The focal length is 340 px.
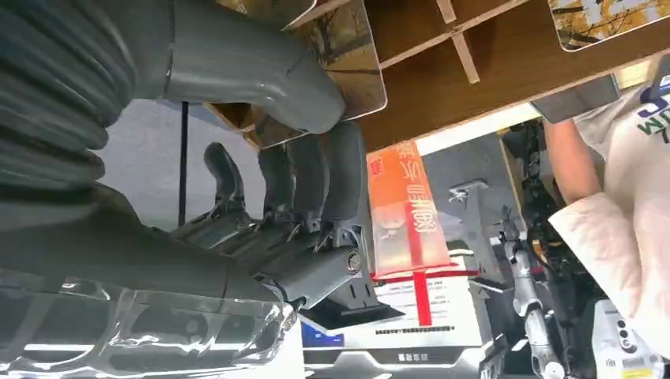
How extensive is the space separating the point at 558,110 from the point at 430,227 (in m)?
0.23

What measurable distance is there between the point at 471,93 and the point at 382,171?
25.0 cm

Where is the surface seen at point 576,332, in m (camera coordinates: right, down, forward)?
(1.083, 0.629, 1.523)

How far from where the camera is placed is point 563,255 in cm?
161.5

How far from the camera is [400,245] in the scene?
0.36 metres

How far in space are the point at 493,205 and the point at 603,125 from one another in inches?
110.88

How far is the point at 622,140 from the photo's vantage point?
2.124 feet

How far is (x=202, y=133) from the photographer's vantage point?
1848 mm

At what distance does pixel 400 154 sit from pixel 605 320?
1638mm

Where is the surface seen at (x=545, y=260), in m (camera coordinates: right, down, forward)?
(1.035, 0.334, 1.675)

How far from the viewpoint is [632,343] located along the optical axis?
1.42m

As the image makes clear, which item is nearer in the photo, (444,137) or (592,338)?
(444,137)

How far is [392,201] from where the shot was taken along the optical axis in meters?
0.37

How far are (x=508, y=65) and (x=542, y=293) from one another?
1894mm

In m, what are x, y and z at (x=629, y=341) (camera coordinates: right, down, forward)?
(1.235, 0.628, 1.425)

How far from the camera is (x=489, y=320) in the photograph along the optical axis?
539.7 centimetres

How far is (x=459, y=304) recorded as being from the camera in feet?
17.94

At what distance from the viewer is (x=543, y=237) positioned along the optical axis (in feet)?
5.65

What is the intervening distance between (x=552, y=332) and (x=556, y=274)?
0.882 ft
